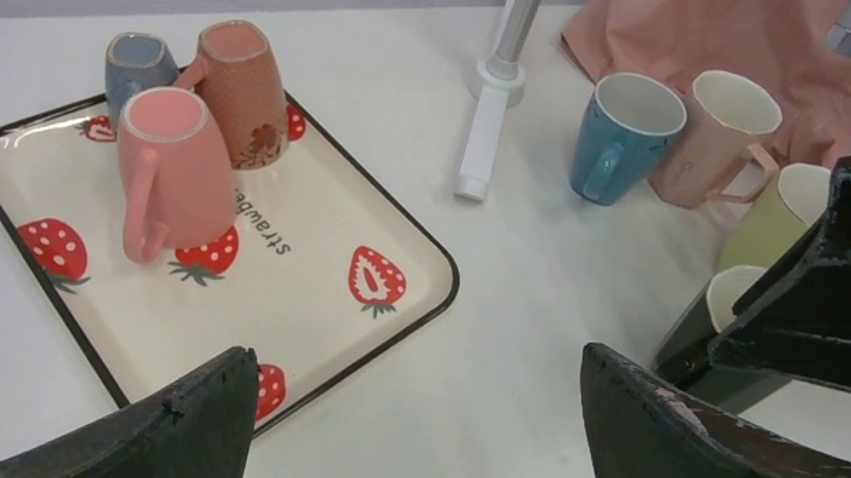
Reading the picture as a north-up map, is the dark grey ceramic mug at (140, 66) further north than the pink mug at (177, 180)? yes
To remove the pink mug at (177, 180) from the shot by discarding one half, right or left, which half goes? left
